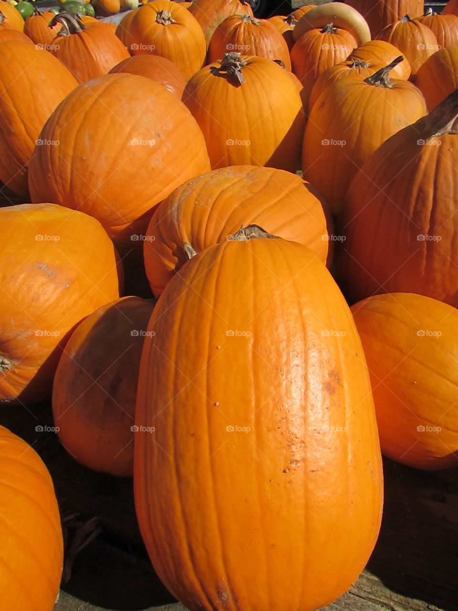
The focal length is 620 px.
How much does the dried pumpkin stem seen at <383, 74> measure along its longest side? The physical length of the dried pumpkin stem seen at <383, 74> comes to roughly 0.085 m.
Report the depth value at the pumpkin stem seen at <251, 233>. The z-distance from the camera to the pumpkin stem seen at <251, 233> is 0.849 m.
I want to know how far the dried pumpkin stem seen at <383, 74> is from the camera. The dried pumpkin stem seen at <383, 74> is at a depth of 1.215 m.
